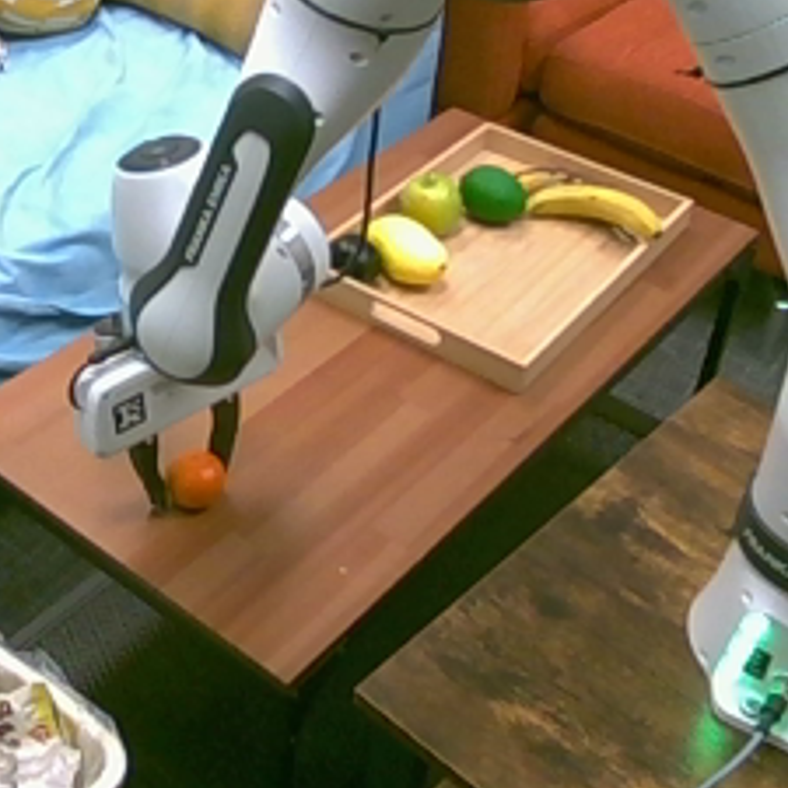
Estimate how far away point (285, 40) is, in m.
0.912
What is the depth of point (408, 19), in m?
0.894
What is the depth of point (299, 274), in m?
1.037
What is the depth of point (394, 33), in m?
0.897
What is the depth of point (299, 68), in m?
0.904
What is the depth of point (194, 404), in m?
1.197
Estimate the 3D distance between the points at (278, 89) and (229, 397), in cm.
40.1
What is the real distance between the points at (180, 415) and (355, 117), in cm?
37.3
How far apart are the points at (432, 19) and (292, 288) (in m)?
0.230
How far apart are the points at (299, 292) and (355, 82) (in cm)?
19.4
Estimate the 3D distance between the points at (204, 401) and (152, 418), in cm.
5.5
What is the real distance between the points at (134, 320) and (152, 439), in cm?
12.4
